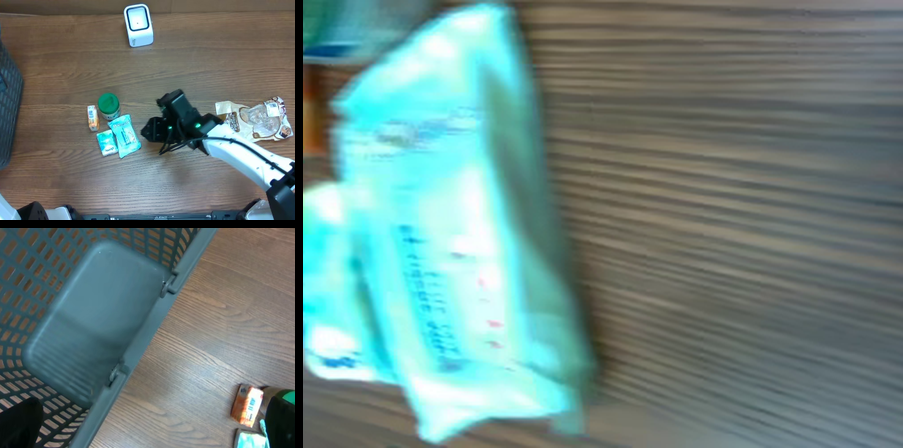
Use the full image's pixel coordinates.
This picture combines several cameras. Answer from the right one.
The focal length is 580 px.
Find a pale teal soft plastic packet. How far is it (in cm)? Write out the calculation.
Position in the image: (462, 217)
Endpoints: (416, 34), (500, 417)
Size in pixels = √((500 - 416)² + (417 - 34)²) = 392 px
Physical size ≈ 12.0 cm
Depth = focal length · physical size / size in pixels = 580 · 12.0 / 392 = 17.8 cm
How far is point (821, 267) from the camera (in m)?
0.135
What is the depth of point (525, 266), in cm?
16.3
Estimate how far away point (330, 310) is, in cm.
20.9
